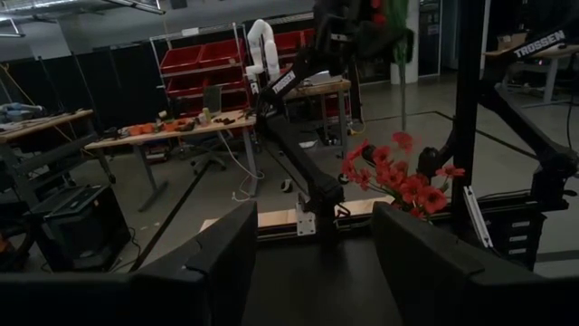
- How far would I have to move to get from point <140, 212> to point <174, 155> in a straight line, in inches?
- 82.3in
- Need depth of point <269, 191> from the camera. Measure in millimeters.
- 3154mm
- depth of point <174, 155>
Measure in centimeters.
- 504.8cm
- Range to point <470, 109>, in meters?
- 0.679m
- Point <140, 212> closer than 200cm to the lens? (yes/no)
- no
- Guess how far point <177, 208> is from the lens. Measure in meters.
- 3.077m
